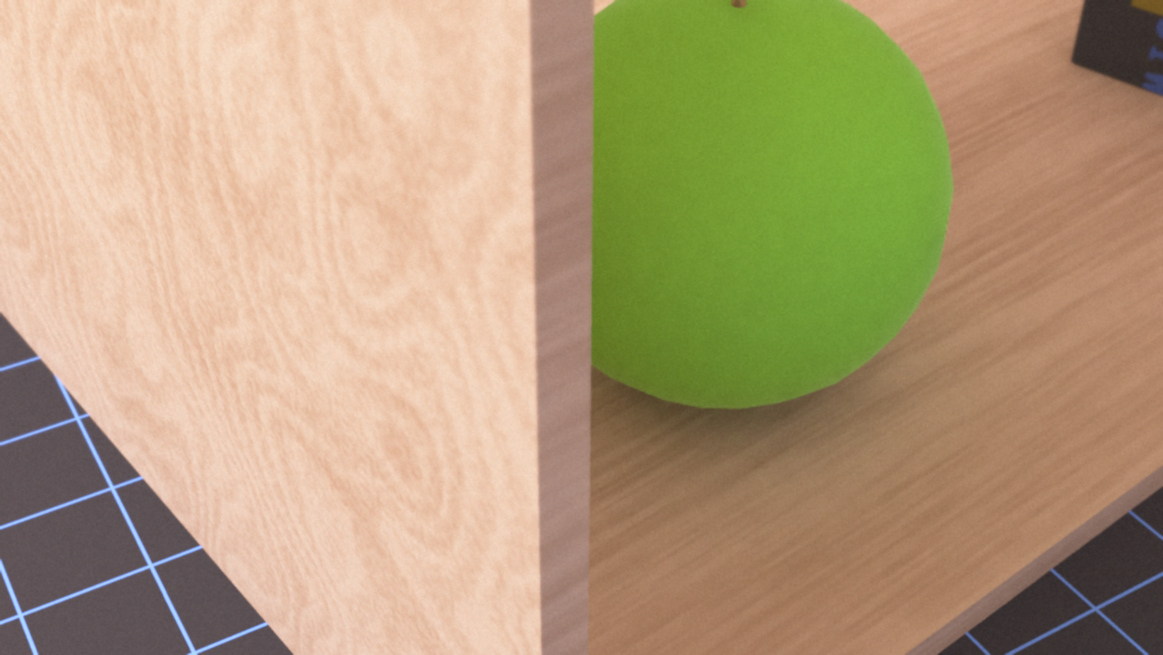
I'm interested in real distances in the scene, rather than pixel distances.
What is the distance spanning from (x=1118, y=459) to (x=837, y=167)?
0.263 ft

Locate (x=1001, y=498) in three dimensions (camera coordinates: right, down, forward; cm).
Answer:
(7.1, 2.9, 26.1)

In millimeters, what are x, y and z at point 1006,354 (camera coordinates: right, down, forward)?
(80, 5, 292)

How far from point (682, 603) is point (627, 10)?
0.317ft

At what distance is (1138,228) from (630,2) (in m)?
0.13

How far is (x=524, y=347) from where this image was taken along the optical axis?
14.3 cm

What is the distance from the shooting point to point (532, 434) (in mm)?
148

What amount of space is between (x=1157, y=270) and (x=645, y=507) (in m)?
0.13

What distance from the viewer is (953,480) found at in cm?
26.5

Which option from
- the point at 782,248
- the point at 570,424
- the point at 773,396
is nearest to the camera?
the point at 570,424

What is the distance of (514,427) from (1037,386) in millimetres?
162

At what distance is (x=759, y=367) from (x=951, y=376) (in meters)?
0.06

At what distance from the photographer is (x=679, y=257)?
0.775ft

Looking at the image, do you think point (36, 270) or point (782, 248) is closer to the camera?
point (782, 248)

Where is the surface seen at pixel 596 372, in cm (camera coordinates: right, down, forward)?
(0.3, 0.8, 28.7)

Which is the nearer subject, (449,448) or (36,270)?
(449,448)

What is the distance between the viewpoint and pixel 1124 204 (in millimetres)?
333

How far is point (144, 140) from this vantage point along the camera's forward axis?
0.667ft

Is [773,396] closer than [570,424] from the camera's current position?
No

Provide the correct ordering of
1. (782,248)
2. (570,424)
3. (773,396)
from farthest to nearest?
(773,396), (782,248), (570,424)

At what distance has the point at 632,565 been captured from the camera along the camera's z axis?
249mm

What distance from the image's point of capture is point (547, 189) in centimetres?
13.2

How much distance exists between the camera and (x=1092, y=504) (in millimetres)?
260
